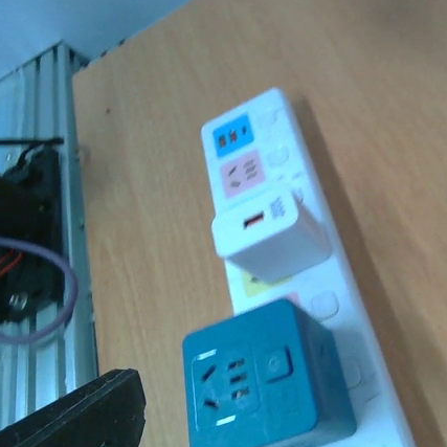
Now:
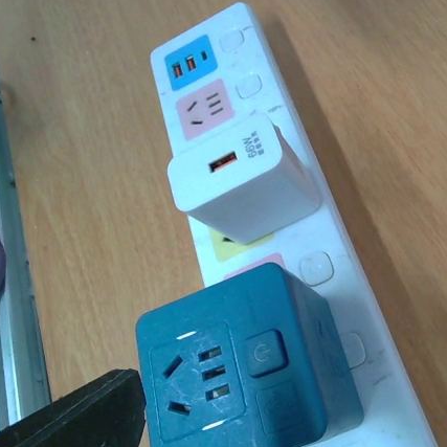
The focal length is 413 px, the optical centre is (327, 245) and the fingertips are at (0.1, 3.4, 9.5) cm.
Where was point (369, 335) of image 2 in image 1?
[364, 360]
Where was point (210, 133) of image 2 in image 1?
[246, 194]
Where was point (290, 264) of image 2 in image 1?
[304, 301]
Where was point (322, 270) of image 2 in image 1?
[329, 307]
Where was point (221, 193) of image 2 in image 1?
[250, 243]
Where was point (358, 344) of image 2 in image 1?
[355, 368]
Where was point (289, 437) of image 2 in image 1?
[291, 426]
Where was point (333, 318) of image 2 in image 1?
[335, 346]
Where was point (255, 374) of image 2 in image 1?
[268, 380]
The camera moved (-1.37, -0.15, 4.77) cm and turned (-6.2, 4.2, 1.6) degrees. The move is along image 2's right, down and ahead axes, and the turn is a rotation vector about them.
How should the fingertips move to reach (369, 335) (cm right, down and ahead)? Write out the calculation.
Same point in image 1: (364, 360)
Lens distortion: small
With the camera's turn undone = (364, 360) rotated by (6.2, -4.2, -1.6) degrees = (336, 312)
Shift in x = 336 - 369 = -33 px
Pixels from centre = 336 - 327 = 9 px
Depth = (focal length * move right - pixels from centre * move ahead) / shift = (413 * (-1.37) - 9 * 4.77) / (-33) = (-565.81 - 42.93) / (-33) = -608.74 / (-33) = 18.4 cm
Right of the camera = (x - centre x) * depth / focal length = (369 - 327) * 18.4 / 413 = 1.9 cm
Down from the camera = (y - centre y) * depth / focal length = (335 - 245) * 18.4 / 413 = 4.0 cm
From the fingertips = (right, down, depth) - fingertips = (1.9, 4.0, 18.4) - (0.1, 3.4, 9.5) = (1.8, 0.6, 8.9) cm
Between the fingers? no
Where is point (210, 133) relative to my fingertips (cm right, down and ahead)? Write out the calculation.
Same point in image 1: (246, 194)
Lens distortion: small, but the point shifts too little to triangulate reliably
Depth by eye ~ 24.5 cm
Right of the camera = (x - centre x) * depth / focal length = (210 - 327) * 24.5 / 413 = -6.9 cm
Down from the camera = (y - centre y) * depth / focal length = (133 - 245) * 24.5 / 413 = -6.6 cm
From the fingertips = (right, down, depth) - fingertips = (-6.9, -6.6, 24.5) - (0.1, 3.4, 9.5) = (-7.0, -10.0, 15.0) cm
Between the fingers? no
